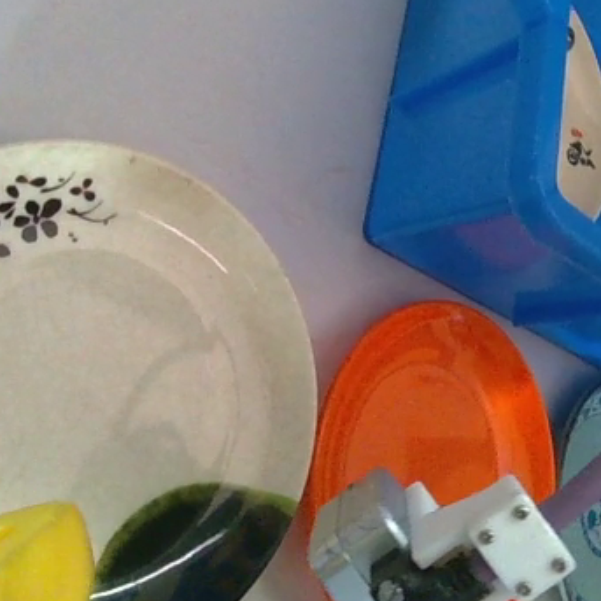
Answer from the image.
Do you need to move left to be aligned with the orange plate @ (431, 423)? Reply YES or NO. NO
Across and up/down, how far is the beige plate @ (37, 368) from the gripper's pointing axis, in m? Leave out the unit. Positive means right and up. (-0.092, -0.035)
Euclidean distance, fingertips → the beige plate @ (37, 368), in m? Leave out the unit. 0.136
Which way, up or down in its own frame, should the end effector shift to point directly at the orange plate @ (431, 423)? down
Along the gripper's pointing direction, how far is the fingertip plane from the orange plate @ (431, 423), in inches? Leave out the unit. 6.7
